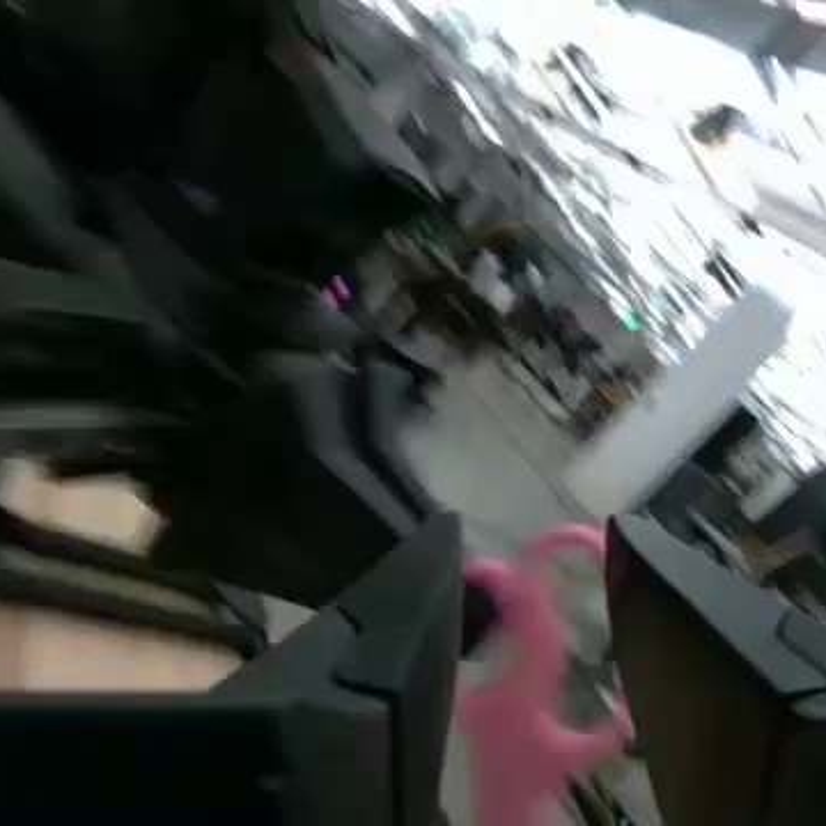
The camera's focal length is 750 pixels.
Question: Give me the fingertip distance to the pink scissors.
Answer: about 8.8 cm

